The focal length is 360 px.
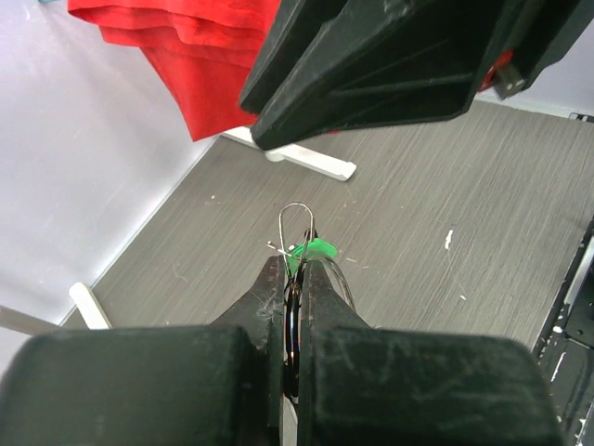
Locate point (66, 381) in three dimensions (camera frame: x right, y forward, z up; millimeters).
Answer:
(-21, 32, -14)

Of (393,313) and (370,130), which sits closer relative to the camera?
(393,313)

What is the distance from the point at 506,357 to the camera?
0.112 feet

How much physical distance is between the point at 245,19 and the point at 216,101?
0.183 metres

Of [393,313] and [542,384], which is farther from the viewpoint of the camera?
[393,313]

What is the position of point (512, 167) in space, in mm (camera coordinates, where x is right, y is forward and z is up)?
(341, 571, 90)

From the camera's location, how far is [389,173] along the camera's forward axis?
0.640 metres

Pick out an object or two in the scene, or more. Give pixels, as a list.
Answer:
- keyring [297, 212]

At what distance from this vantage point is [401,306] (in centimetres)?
52.2

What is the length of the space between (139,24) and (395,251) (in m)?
0.489

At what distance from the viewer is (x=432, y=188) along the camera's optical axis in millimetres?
599

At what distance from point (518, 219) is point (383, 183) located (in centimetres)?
21.3

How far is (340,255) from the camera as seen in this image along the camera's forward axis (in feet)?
1.947

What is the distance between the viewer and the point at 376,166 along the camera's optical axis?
25.81 inches

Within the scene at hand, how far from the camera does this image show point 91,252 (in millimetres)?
730

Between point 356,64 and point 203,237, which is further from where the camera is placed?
point 203,237

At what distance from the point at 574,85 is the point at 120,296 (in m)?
0.885

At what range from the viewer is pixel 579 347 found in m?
0.430
